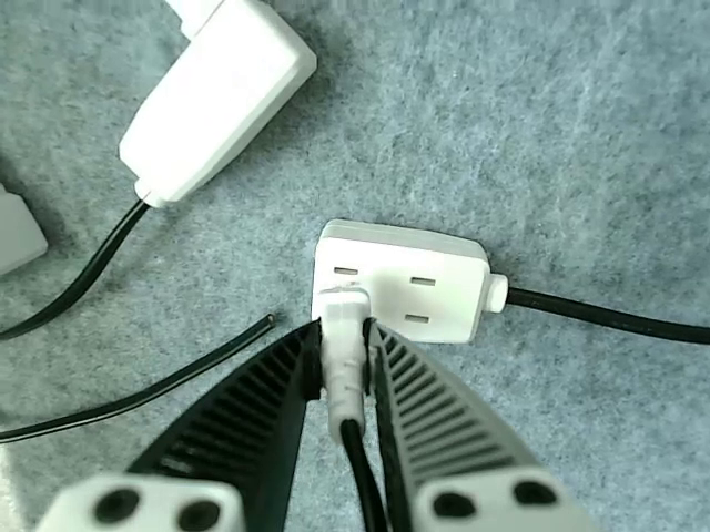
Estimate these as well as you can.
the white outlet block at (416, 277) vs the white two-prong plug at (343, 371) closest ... The white two-prong plug.
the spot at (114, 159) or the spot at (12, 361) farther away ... The spot at (12, 361).
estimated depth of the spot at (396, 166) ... 146 mm.
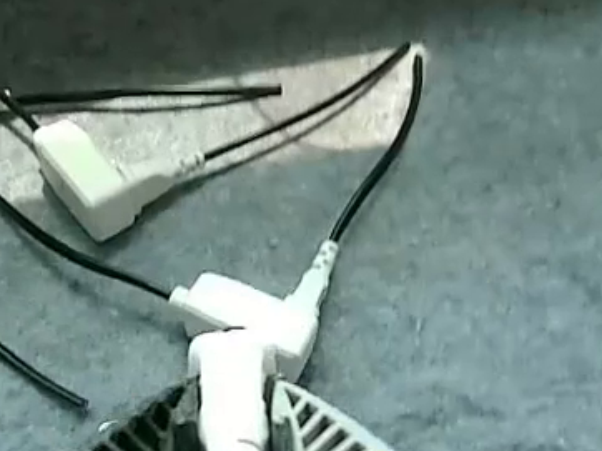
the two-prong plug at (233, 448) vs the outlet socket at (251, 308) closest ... The two-prong plug.
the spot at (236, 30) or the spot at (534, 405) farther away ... The spot at (236, 30).
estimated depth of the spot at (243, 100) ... 364 mm.
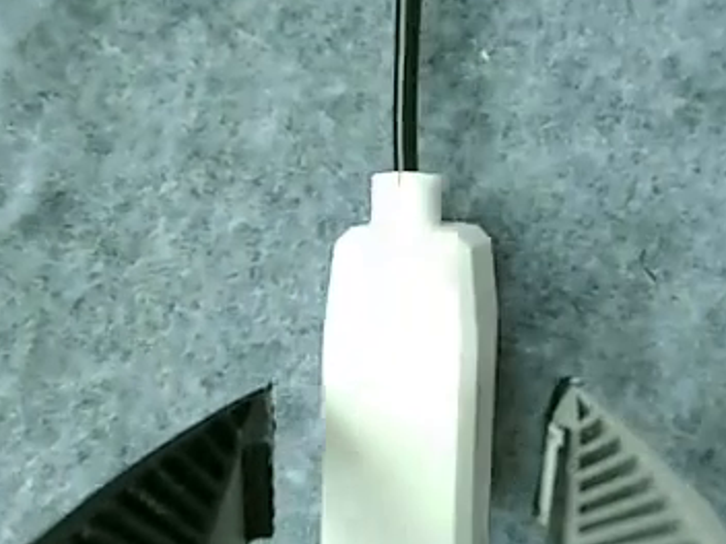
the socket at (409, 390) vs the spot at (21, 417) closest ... The socket at (409, 390).
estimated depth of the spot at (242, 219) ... 147 mm.
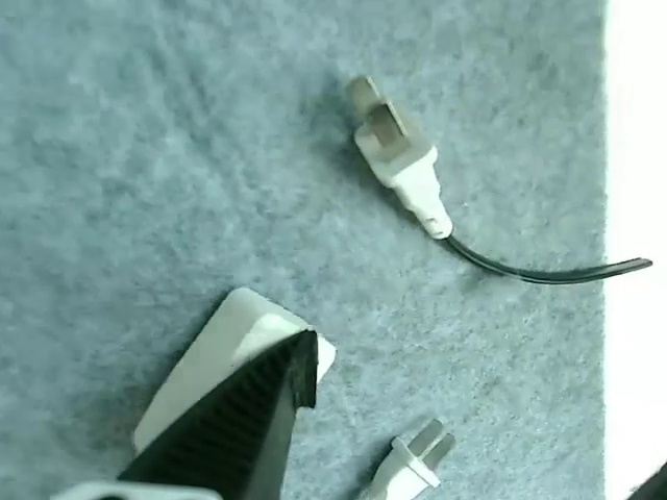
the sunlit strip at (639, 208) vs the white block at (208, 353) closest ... The white block.
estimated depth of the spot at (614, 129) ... 154 mm.
